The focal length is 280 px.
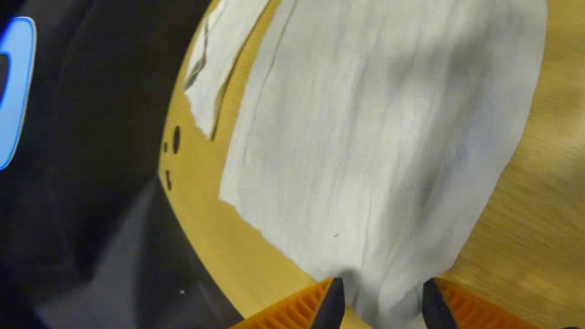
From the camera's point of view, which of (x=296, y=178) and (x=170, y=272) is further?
(x=170, y=272)

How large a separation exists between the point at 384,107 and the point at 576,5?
129 mm

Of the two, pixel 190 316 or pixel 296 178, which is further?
pixel 190 316

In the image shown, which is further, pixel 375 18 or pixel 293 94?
pixel 293 94

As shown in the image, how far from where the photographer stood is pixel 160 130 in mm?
566

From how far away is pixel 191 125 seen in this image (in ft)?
1.46

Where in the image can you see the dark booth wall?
[96, 128]

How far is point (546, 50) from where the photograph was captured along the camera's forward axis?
0.238 ft

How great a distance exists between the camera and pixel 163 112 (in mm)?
553

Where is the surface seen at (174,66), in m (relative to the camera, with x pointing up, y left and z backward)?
(0.222, 0.267, -0.512)

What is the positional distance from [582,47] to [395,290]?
0.18 meters

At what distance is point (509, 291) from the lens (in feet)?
0.29

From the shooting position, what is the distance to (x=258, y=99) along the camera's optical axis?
0.26 metres

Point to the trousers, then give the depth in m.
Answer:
[387, 77], 0.143 m

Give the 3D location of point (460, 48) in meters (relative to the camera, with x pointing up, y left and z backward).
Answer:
(0.067, -0.078, -0.104)

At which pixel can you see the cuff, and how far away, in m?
(395, 325), 0.130 m

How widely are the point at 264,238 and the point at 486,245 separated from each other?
7.63 inches

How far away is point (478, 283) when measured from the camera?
10.2cm

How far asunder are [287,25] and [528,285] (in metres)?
0.29

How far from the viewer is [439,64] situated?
11.5cm
